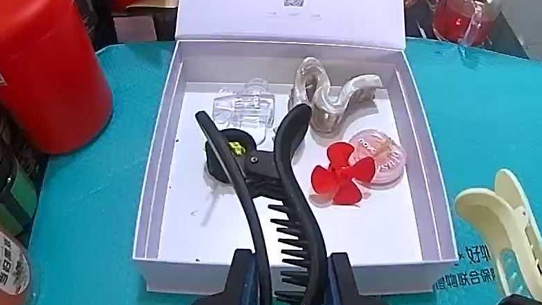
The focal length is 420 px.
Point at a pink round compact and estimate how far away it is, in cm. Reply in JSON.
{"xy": [370, 142], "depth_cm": 37.8}
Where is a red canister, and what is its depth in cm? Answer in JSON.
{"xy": [29, 45], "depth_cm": 27.0}
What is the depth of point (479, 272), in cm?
32.2
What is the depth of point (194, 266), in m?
0.26
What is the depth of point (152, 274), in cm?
27.2
